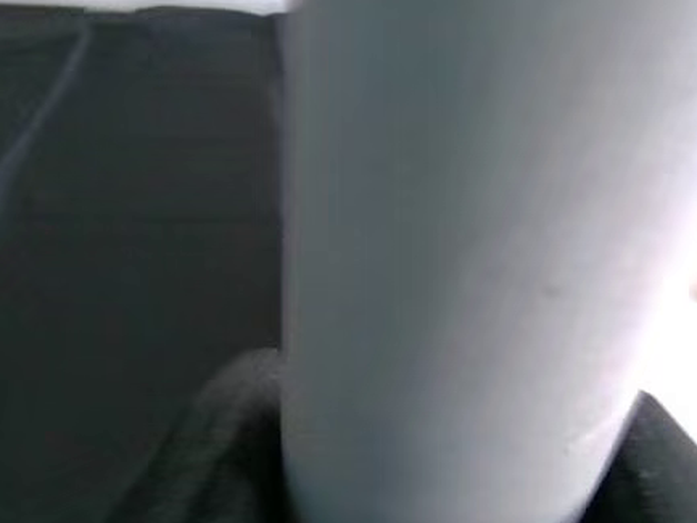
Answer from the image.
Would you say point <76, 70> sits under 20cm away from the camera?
No.
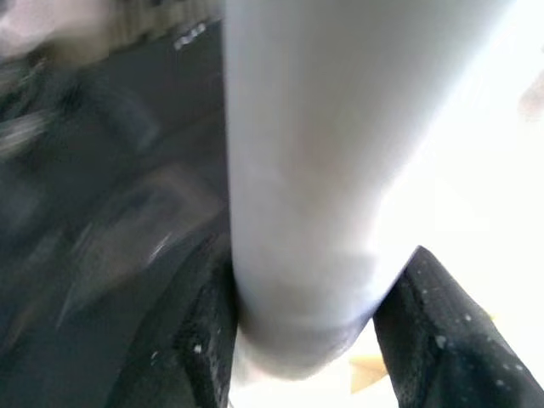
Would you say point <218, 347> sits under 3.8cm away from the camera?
No.
